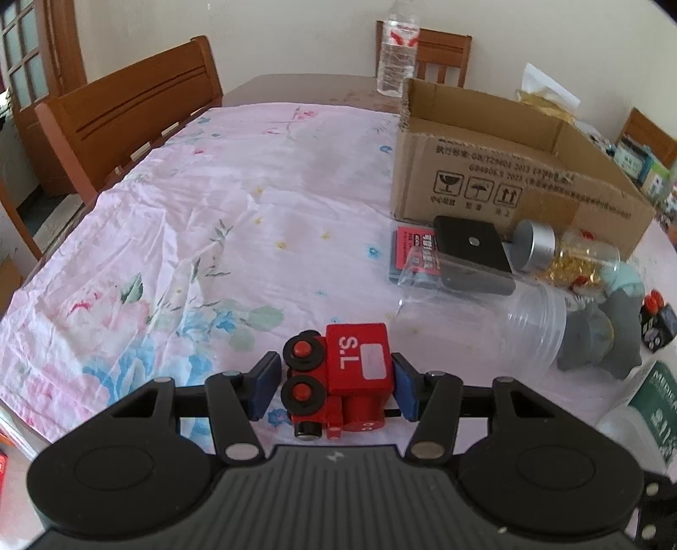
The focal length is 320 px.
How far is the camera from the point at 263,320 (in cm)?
18.2

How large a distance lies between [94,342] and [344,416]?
0.551ft

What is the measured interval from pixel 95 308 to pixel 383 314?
202mm

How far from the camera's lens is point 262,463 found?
0.184 ft

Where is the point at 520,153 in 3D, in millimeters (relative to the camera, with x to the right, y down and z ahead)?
(252, -178, 349)

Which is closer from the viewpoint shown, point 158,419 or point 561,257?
point 158,419

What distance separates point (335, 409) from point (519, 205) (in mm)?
198

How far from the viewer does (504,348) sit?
172 millimetres

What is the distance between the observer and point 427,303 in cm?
19.3

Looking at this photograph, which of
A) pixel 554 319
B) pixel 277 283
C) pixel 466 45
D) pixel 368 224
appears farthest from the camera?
pixel 466 45

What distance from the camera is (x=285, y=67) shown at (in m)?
1.141

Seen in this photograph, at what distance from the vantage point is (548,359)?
0.131 metres

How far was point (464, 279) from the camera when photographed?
0.186 metres

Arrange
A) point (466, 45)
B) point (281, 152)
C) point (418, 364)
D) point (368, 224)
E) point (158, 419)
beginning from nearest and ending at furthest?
point (158, 419)
point (418, 364)
point (368, 224)
point (281, 152)
point (466, 45)

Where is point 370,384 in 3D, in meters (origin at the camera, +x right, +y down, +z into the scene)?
(0.015, 0.042, 0.126)

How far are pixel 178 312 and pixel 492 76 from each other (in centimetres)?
145.7

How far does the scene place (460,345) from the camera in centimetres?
17.4

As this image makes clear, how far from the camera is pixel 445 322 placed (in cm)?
18.5

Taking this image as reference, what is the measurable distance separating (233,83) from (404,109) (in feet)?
4.543

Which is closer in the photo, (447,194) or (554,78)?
(447,194)

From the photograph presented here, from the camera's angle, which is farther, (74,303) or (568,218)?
(568,218)

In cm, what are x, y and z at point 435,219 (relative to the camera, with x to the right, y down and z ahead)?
(7.5, -4.8, 22.5)

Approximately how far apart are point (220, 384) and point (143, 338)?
11.4 centimetres
